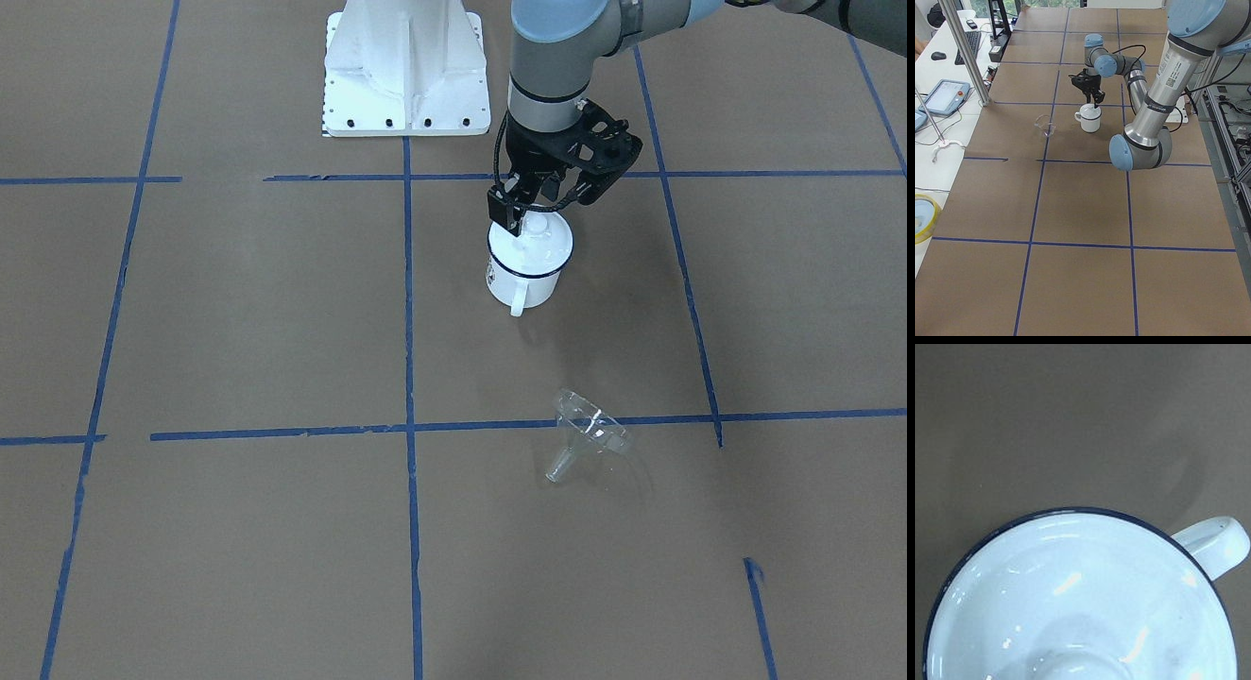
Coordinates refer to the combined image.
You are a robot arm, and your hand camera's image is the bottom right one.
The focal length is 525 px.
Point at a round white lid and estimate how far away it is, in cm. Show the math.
Position in the image: (1082, 620)
Opposite edges: (930, 617), (1227, 617)
Size in pixels = 1227 - 930 = 297 px
True size ≈ 10.2 cm
Depth = focal length × true size / size in pixels = 525 × 10.2 / 297 = 18.0 cm
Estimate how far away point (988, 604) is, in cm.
17.7
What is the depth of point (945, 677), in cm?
17.9
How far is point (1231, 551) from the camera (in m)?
0.22
